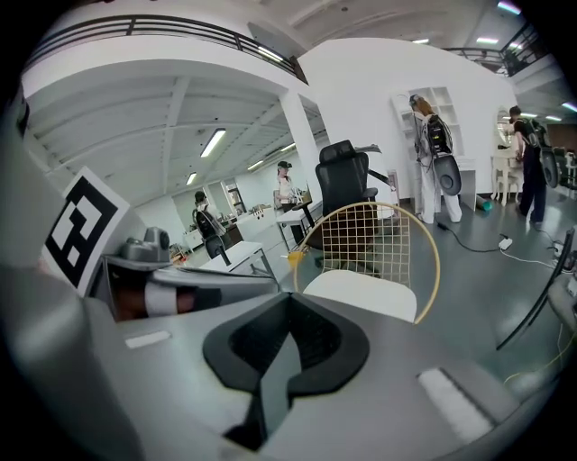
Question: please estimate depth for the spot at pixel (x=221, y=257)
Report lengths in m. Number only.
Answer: 1.221

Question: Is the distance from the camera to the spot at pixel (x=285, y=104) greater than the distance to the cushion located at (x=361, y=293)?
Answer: Yes

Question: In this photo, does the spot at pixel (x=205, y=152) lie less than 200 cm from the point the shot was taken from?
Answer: No

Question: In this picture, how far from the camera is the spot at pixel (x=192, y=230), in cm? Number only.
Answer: 543.9

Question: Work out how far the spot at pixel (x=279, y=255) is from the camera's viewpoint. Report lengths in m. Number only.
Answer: 2.591

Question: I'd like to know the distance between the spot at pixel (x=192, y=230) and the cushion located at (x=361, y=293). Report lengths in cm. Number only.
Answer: 682.6

